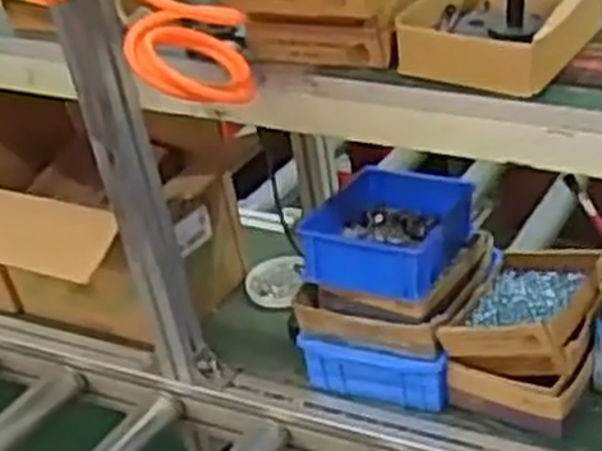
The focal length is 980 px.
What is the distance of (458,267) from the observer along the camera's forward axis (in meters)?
1.111

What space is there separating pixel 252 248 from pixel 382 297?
424 millimetres

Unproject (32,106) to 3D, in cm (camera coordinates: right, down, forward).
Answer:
(-32.3, -14.2, 132.3)

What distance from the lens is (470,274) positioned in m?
1.127

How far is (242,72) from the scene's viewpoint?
2.830 feet

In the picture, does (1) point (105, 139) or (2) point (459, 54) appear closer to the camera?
(2) point (459, 54)

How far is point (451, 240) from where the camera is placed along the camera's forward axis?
1124 millimetres

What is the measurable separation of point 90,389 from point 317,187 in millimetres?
402

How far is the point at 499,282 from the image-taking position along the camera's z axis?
112.6 centimetres

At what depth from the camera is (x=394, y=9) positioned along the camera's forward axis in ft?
2.882

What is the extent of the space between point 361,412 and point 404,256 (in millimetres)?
207

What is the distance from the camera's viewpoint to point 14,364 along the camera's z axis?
135.6 cm

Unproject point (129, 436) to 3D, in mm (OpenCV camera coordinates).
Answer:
(-201, 255, 1204)

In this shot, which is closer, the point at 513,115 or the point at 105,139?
the point at 513,115

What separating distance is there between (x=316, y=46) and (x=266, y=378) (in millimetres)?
441

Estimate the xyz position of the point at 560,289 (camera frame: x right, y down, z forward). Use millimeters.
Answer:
(295, 71, 1082)

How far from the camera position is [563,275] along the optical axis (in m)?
1.107

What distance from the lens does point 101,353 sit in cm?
134.4

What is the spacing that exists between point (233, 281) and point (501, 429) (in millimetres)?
457

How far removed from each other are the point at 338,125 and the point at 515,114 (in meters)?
0.189
